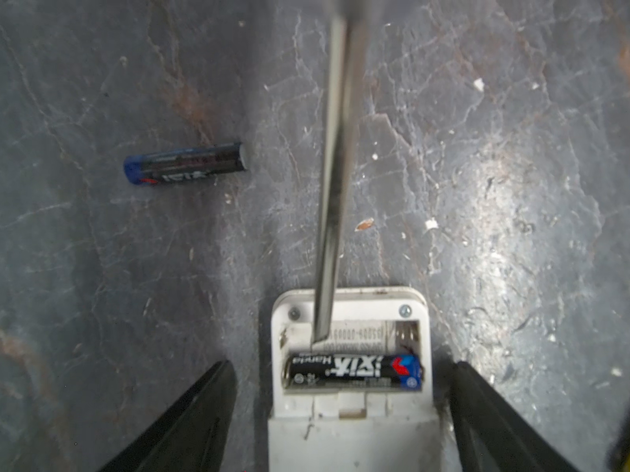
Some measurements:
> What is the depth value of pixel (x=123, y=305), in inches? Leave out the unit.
4
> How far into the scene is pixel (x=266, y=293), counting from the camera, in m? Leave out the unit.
0.10
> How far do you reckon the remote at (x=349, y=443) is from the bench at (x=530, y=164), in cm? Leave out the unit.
11
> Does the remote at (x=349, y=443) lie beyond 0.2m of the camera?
No
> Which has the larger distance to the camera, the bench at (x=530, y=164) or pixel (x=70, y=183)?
pixel (x=70, y=183)
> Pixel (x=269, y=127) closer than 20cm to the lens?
Yes
